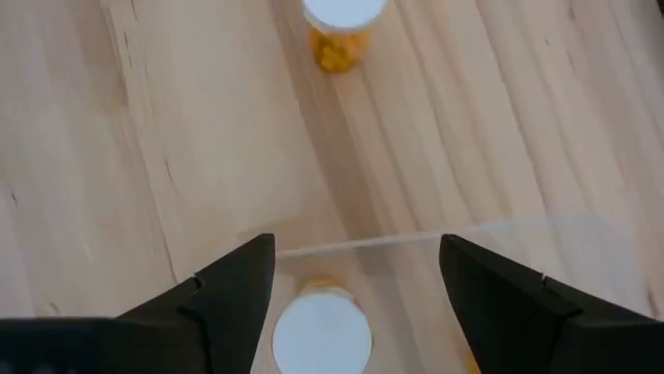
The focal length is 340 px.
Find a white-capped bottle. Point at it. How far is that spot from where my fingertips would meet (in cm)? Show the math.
Where the fingertips would meet: at (363, 246), depth ≈ 10.9 cm
White-capped bottle: at (323, 335), depth ≈ 15.2 cm
Ahead = object depth − fingertip depth = 15.2 − 10.9 = 4.3 cm
Right of the fingertips ≈ -1.4 cm
Down from the fingertips ≈ 4.8 cm
Total distance = √(ahead² + right² + down²) = √(4.3² + (-1.4)² + 4.8²) = 6.6 cm
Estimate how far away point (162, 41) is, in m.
0.232
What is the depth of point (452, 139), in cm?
24.1
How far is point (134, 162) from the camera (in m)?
0.225
